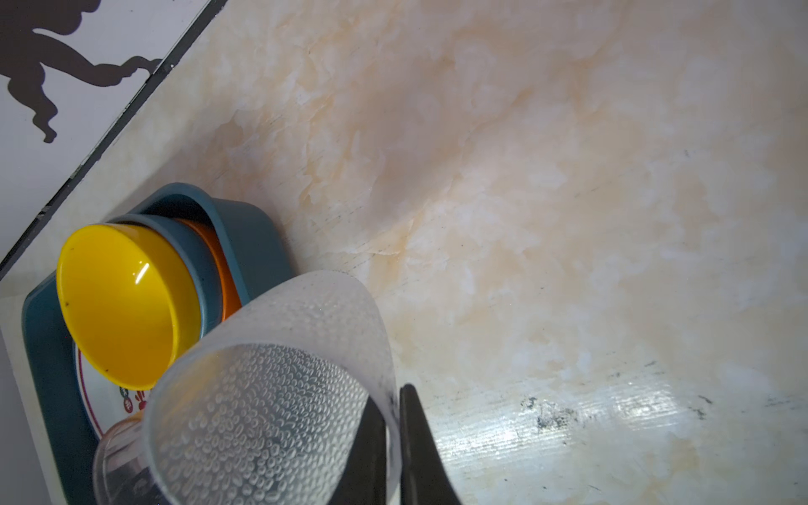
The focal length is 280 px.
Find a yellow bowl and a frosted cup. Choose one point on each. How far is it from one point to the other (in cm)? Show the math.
Yellow bowl: at (124, 283), depth ≈ 22.4 cm
Frosted cup: at (253, 414), depth ≈ 10.7 cm
Gap in the image plane ≈ 16.3 cm
Depth gap = 22.4 − 10.7 = 11.7 cm
Straight-line distance = √(gap in the image plane² + depth gap²) = √(16.3² + 11.7²) = 20.1 cm
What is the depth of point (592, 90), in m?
0.167
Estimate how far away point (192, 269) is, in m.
0.191
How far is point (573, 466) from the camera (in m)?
0.185
